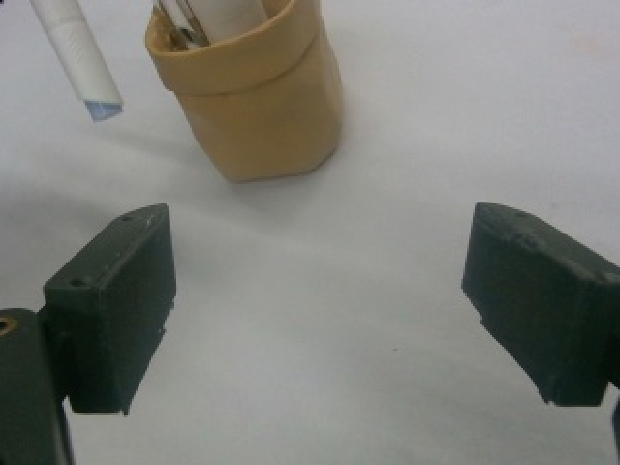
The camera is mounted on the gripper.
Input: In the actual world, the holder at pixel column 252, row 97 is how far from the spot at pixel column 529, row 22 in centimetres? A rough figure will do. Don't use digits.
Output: Sixteen centimetres
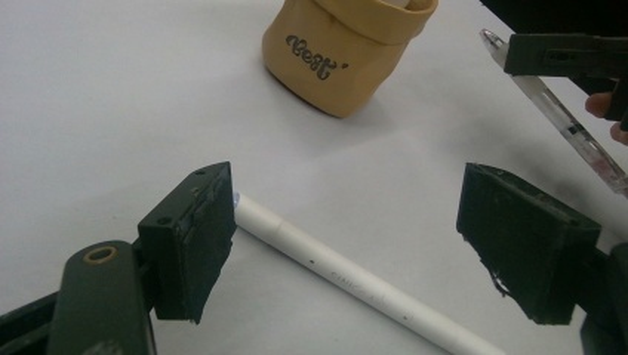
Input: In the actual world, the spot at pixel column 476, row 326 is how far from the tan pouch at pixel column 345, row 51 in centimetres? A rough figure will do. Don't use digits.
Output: Sixteen centimetres
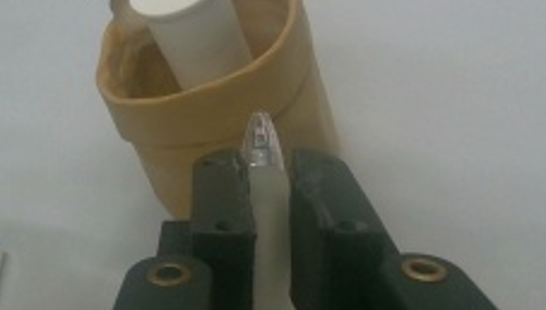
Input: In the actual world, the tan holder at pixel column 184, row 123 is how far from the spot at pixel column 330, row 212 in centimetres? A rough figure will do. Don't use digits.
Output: Eight centimetres
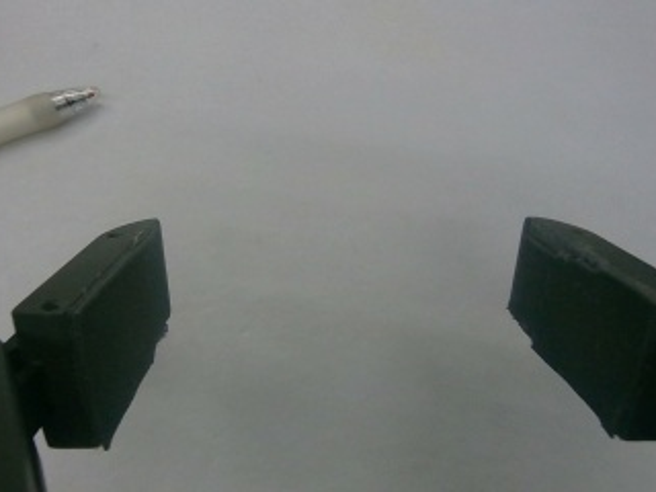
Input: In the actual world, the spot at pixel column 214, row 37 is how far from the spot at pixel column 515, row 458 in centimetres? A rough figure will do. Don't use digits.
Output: Eighteen centimetres
